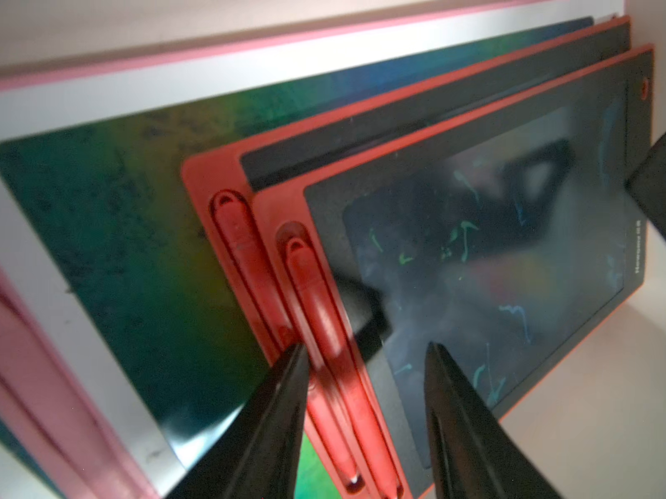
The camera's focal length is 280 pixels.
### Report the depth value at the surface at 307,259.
about 9.6 centimeters

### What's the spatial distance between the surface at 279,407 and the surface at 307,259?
about 4.1 centimeters

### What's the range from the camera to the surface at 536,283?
about 13.9 centimeters

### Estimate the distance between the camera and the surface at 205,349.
about 10.3 centimeters

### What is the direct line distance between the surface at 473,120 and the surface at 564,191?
about 7.0 centimeters

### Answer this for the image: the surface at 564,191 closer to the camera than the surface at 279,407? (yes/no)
no

